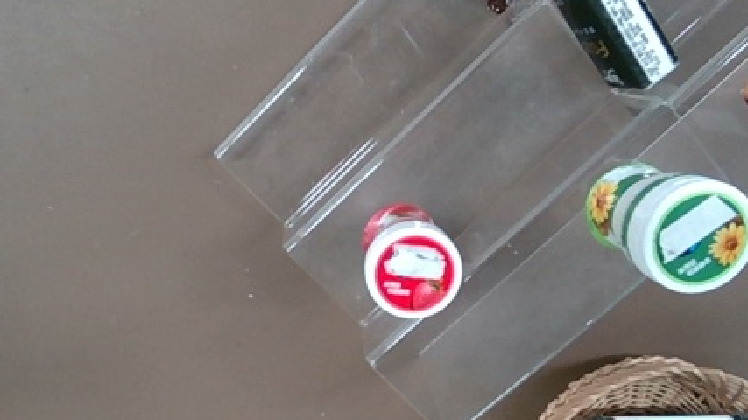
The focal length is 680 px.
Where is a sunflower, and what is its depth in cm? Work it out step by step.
Position in the image: (729, 244)
Edge pixels: (715, 258), (745, 228)
Size in pixels = sqrt((745 - 715)^2 + (258 - 228)^2) = 42 px
Actual size: about 1.9 cm
Distance from the camera = focal length * actual size / size in pixels = 680 * 1.9 / 42 = 30.8 cm
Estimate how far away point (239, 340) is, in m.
0.57
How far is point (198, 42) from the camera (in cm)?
50.6
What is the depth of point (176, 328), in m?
0.57
